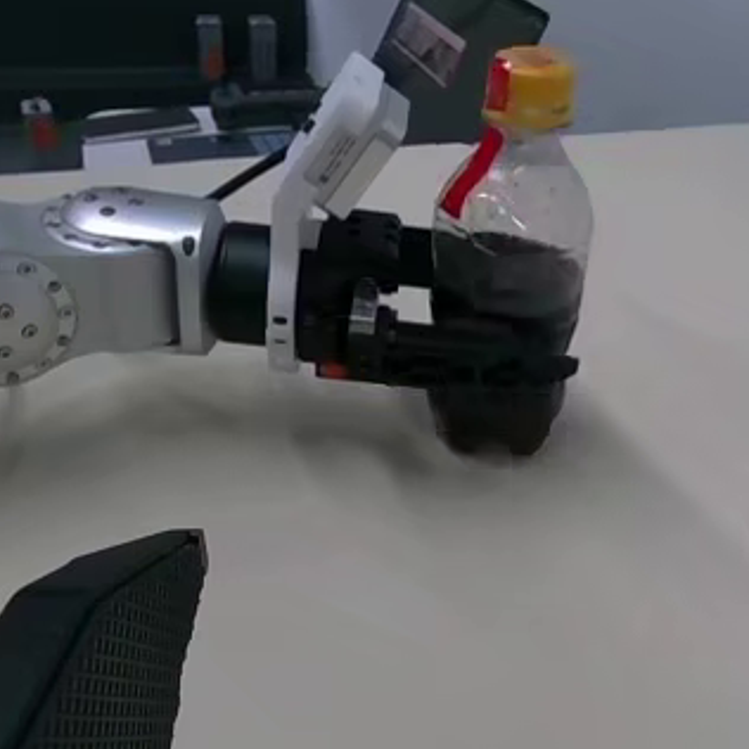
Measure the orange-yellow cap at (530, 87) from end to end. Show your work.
True size ≈ 3.0 cm
Edges: (488, 84), (571, 90)
Size in pixels = √((571 - 488)² + (90 - 84)²) = 83 px
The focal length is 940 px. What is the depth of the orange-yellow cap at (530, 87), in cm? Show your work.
Depth = focal length · true size / size in pixels = 940 · 3.0 / 83 = 34.0 cm
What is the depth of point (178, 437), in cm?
40.2
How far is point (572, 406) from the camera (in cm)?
43.8
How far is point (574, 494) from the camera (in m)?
0.387
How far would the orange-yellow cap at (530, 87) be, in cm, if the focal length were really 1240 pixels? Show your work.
Depth = focal length · true size / size in pixels = 1240 · 3.0 / 83 = 44.8 cm
